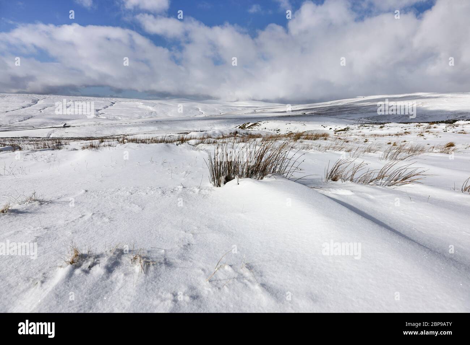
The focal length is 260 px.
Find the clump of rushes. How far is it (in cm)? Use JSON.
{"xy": [251, 162], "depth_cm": 231.9}
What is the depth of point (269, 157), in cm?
234.5
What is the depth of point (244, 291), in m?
1.046
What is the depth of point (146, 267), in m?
1.127
